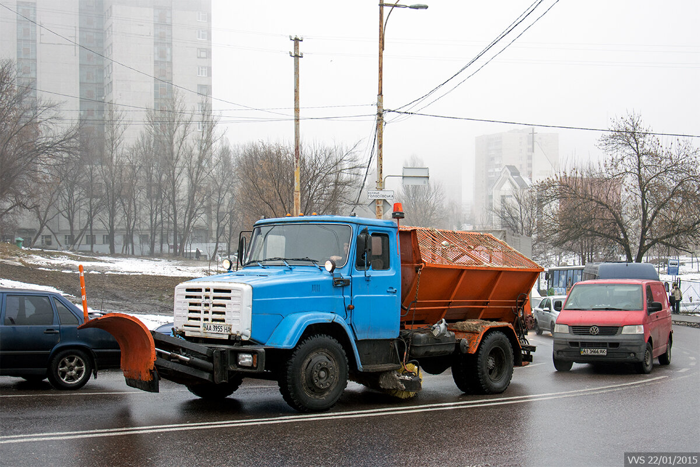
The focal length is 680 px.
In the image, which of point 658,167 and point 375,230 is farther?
point 658,167

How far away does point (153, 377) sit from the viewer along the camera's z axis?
772cm

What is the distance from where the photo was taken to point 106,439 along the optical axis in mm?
6582

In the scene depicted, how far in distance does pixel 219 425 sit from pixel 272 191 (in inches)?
1021

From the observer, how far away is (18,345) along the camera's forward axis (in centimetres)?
990

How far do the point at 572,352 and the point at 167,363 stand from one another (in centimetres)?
850

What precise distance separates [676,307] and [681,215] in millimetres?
5379

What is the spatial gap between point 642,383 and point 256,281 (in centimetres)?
748

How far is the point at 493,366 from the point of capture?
35.1ft

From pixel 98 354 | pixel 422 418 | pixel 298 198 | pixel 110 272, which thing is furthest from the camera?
pixel 110 272

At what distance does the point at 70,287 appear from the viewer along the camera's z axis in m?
27.2

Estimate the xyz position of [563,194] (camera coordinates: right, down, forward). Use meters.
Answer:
(12.93, -2.39, 41.22)

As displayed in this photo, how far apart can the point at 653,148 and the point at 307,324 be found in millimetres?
38328

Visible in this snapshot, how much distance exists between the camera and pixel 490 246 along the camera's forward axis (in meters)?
11.5

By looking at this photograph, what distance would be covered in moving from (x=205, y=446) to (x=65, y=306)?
5236 mm

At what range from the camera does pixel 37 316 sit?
1024 cm

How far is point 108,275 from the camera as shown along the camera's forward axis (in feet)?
117

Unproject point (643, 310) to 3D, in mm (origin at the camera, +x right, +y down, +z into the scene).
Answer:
(5799, 1518, 13445)

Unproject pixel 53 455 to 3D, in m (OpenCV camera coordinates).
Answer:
(-2.59, 1.94, 5.94)

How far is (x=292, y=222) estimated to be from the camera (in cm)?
919

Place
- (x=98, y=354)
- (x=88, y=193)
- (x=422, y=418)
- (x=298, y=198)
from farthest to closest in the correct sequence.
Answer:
(x=88, y=193)
(x=298, y=198)
(x=98, y=354)
(x=422, y=418)

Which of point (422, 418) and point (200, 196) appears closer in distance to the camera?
point (422, 418)

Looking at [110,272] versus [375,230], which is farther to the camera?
[110,272]
